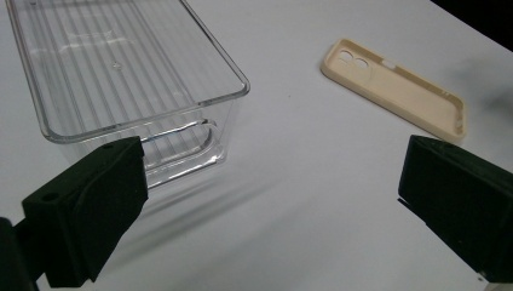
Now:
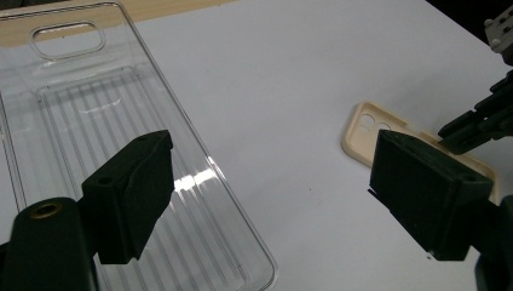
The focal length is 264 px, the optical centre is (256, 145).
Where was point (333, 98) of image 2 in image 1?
[314, 36]
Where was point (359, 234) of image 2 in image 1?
[335, 134]
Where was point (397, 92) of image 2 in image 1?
[374, 39]
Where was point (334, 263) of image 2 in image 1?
[310, 152]
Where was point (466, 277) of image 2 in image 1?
hidden
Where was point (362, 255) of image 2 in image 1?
[337, 149]
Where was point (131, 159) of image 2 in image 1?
on the gripper
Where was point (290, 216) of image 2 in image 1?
[270, 113]
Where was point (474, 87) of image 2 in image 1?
[447, 45]
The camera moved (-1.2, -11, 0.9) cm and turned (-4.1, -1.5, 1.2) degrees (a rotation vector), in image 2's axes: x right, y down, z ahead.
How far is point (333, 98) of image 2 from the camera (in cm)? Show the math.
Match in image 1: (314, 36)
Lens distortion: small
Without the rotation = (314, 36) rotated by (4.1, 1.5, -1.2) degrees = (321, 11)
Parallax in y = 11 - 98 = -87 px
Pixels from centre = 11 - 145 = -134 px
Depth = (focal length * move down - pixels from centre * move ahead) / parallax = (264 * (-11) - (-134) * 0.9) / (-87) = (-2904 - (-120.6)) / (-87) = -2783.4 / (-87) = 32.0 cm
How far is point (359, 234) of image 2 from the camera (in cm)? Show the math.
Match in image 1: (335, 134)
Lens distortion: small
Without the rotation = (335, 134) rotated by (4.1, 1.5, -1.2) degrees = (343, 113)
Parallax in y = 113 - 234 = -121 px
Pixels from centre = 113 - 145 = -32 px
Depth = (focal length * move down - pixels from centre * move ahead) / parallax = (264 * (-11) - (-32) * 0.9) / (-121) = (-2904 - (-28.8)) / (-121) = -2875.2 / (-121) = 23.8 cm
